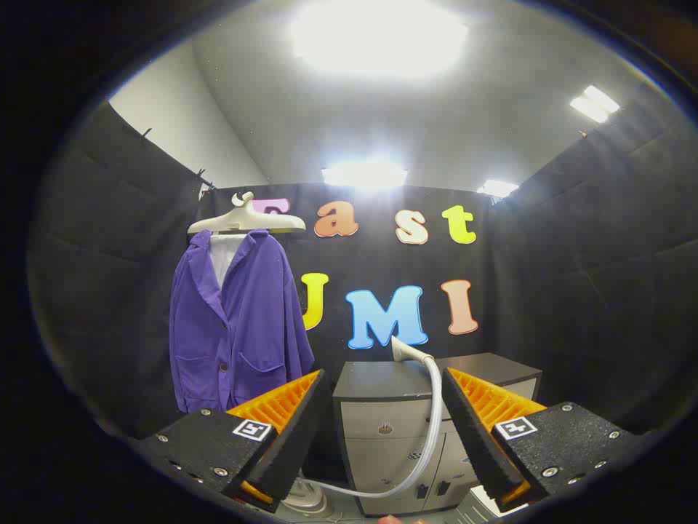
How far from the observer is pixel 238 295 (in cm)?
52.4

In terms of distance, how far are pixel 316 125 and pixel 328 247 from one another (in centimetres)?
207.6

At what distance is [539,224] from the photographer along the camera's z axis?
0.845m

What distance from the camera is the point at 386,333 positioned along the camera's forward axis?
0.948 metres

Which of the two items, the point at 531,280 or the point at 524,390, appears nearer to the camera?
the point at 524,390

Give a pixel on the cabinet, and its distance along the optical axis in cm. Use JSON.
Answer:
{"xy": [378, 382], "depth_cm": 51.2}

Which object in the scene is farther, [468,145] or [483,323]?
[468,145]

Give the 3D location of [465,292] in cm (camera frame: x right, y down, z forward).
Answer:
(55.9, 17.0, 104.2)

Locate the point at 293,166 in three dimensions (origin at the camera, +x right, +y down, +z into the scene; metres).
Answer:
(-0.827, -1.539, 3.069)

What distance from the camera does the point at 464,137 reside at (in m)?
2.208

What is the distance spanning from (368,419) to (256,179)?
3343 millimetres

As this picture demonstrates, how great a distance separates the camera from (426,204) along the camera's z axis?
1.252m

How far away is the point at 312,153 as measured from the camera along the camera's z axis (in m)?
2.794

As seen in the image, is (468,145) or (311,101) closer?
(311,101)

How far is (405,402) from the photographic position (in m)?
0.409

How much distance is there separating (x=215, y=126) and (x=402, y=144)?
2190 mm

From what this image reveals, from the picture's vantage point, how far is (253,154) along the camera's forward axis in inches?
108.05

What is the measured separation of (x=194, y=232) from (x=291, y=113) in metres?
2.240
